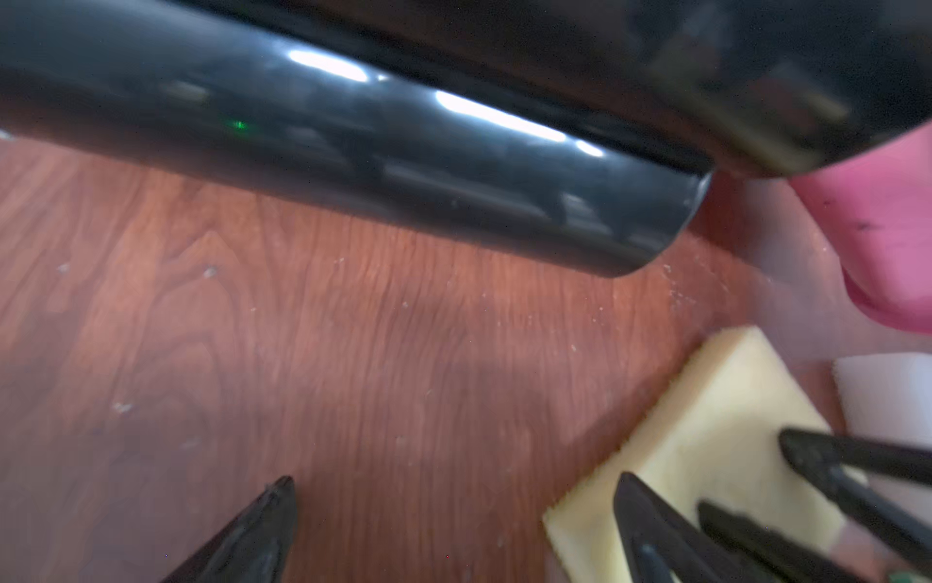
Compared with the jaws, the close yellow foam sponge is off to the right.
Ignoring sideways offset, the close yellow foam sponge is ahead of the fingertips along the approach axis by 1.9 cm.
